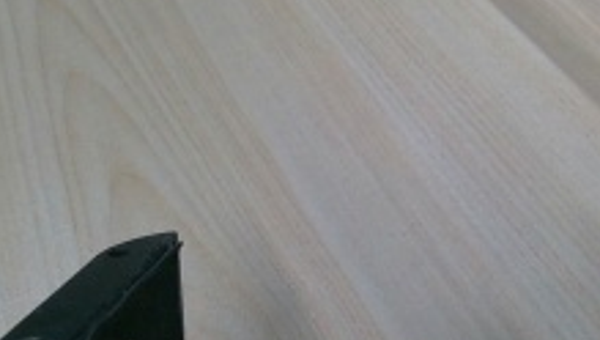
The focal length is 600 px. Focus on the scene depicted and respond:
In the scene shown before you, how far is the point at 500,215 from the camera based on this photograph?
0.139 m

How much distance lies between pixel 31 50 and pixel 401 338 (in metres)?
0.147

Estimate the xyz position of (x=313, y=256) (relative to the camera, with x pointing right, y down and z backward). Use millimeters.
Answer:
(3, 21, -141)

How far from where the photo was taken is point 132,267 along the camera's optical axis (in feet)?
0.268

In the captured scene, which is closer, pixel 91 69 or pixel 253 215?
pixel 253 215

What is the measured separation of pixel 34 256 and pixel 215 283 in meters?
0.048

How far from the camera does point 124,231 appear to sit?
0.501 ft

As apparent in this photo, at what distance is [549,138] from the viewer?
5.89 inches

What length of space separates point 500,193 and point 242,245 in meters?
0.064

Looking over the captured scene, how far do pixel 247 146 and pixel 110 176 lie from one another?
0.122ft

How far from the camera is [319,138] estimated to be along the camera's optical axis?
0.160 m

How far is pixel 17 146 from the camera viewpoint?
174 millimetres

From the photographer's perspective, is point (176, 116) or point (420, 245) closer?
point (420, 245)

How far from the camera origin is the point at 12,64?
0.637 feet

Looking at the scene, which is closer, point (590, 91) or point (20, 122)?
point (590, 91)

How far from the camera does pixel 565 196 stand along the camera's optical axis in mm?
140

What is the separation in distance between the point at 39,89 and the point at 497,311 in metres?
0.145

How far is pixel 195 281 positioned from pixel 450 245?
6.1cm

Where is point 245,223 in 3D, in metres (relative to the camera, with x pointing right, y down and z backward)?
(-0.013, 0.013, -0.149)

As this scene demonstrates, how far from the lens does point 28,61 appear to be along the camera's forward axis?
0.637ft

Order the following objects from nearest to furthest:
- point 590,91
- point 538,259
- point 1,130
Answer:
1. point 538,259
2. point 590,91
3. point 1,130

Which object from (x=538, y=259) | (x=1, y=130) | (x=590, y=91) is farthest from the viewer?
(x=1, y=130)

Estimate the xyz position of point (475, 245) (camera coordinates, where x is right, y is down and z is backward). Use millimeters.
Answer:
(41, 18, -136)
